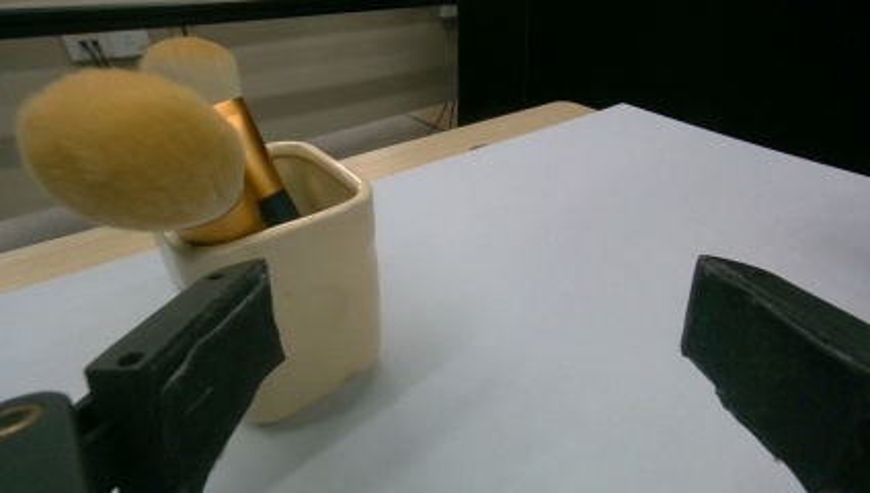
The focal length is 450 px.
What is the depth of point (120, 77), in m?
0.105
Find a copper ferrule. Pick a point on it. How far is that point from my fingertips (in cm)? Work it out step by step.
Where the fingertips would meet: pixel (473, 276), depth ≈ 11.4 cm
Copper ferrule: pixel (263, 181), depth ≈ 20.7 cm
Forward = object depth − fingertip depth = 20.7 − 11.4 = 9.3 cm
Right of the fingertips ≈ -9.0 cm
Down from the fingertips ≈ -3.8 cm
Distance = √(forward² + right² + down²) = √(9.3² + (-9.0)² + (-3.8)²) = 13.5 cm
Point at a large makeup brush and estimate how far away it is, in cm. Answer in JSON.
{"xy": [191, 60], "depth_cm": 18.7}
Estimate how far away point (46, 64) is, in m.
1.009
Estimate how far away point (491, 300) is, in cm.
29.7
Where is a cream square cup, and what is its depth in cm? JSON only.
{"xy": [319, 251], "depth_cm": 17.9}
